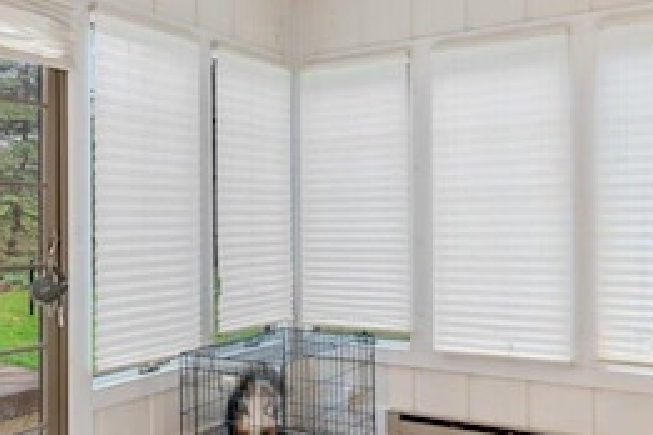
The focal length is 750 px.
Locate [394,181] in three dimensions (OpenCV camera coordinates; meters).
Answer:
(0.37, -0.21, 4.33)

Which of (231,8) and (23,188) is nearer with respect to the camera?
(23,188)

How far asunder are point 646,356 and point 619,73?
1.34 meters

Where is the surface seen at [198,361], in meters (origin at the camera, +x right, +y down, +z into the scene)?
(-0.65, 0.72, 3.75)

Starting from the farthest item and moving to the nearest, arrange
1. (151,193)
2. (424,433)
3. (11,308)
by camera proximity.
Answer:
(424,433) > (151,193) > (11,308)

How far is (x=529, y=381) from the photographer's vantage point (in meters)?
3.96

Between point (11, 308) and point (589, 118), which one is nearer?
point (11, 308)

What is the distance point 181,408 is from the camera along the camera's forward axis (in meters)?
3.74

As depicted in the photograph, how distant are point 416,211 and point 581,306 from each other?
993 millimetres

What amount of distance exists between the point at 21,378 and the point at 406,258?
2164 mm

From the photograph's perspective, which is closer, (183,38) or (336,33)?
(183,38)

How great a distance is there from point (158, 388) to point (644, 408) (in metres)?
2.29

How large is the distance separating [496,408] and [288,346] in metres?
1.15

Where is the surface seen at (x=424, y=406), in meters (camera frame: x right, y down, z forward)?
(0.52, 1.03, 4.24)

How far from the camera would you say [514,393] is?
401cm

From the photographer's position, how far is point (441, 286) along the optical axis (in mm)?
4179

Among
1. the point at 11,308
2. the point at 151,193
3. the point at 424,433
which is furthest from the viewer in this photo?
the point at 424,433

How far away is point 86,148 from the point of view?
318cm

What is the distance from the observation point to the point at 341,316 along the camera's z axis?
4.49 m

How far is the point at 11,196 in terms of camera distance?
2.95m

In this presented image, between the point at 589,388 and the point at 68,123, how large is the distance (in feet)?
9.03

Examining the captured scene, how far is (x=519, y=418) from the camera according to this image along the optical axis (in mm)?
3992

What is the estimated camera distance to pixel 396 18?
429 centimetres
